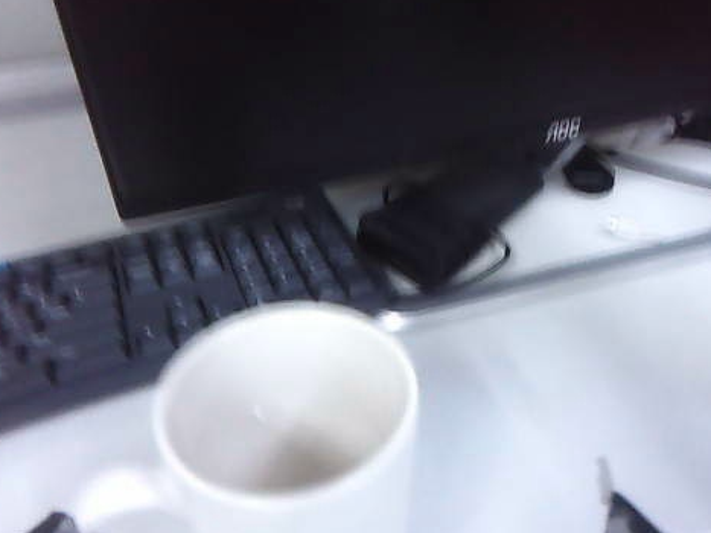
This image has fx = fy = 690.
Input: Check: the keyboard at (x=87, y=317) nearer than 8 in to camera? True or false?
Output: false
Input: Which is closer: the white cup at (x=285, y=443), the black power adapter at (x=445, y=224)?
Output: That would be the white cup.
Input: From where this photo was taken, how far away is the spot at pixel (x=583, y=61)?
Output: It's roughly 400 mm from the lens.
